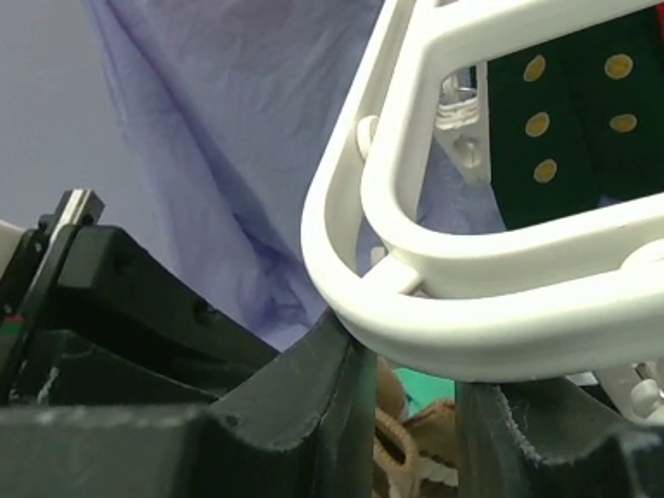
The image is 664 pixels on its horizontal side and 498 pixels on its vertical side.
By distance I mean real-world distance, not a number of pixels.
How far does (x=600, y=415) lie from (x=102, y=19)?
1.382 ft

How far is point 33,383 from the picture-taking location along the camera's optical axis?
0.607 feet

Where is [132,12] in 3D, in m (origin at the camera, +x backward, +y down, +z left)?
(-0.415, -0.141, 0.118)

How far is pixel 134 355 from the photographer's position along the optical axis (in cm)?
21.3

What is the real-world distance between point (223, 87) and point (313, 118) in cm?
6.7

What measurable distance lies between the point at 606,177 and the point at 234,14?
0.282m

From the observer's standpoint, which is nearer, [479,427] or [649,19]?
[479,427]

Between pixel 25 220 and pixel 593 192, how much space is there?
0.483m

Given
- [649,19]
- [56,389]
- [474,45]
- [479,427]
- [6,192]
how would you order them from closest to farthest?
[479,427]
[474,45]
[56,389]
[649,19]
[6,192]

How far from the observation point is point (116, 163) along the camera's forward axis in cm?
63.3

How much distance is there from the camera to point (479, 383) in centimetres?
8.9

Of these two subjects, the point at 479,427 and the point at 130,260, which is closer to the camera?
the point at 479,427

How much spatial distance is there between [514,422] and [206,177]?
46.9 centimetres

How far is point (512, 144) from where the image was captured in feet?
1.453

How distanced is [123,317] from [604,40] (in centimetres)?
34.6

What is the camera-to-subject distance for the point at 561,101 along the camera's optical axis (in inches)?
17.13

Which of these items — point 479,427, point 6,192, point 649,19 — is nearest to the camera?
point 479,427

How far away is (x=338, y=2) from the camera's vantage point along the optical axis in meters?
0.418

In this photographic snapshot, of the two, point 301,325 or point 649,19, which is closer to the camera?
point 649,19

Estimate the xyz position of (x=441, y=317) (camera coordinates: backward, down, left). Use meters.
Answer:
(-0.091, 0.009, -0.015)

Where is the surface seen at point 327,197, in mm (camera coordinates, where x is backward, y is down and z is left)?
(-123, -9, 1)

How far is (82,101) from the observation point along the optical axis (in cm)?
59.0

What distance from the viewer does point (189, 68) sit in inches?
17.30
